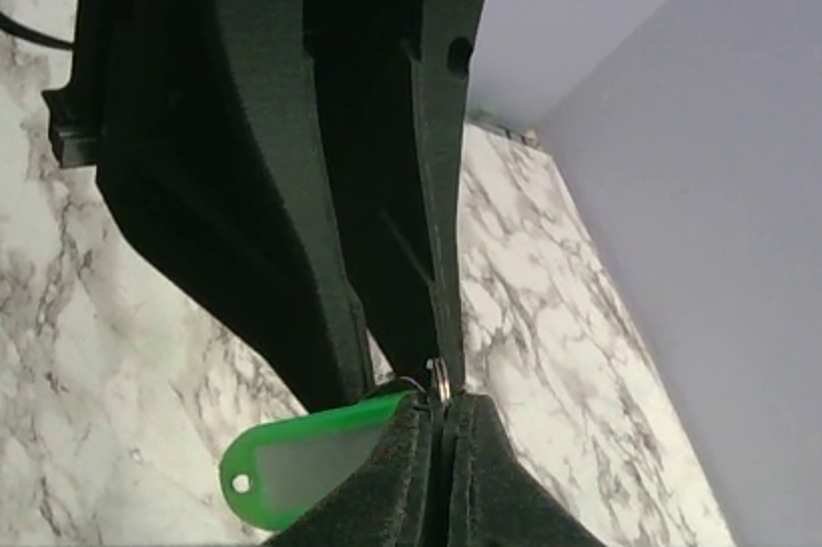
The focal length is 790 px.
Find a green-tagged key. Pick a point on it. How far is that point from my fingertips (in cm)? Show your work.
Where the fingertips would meet: at (456, 413), depth ≈ 14.9 cm
Green-tagged key: at (283, 465), depth ≈ 15.7 cm
Forward = object depth - fingertip depth = 15.7 - 14.9 = 0.8 cm
Right of the fingertips ≈ -3.5 cm
Down from the fingertips ≈ 1.2 cm
Distance = √(forward² + right² + down²) = √(0.8² + (-3.5)² + 1.2²) = 3.8 cm
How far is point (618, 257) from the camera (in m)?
0.955
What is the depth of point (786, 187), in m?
0.811
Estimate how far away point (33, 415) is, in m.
0.399
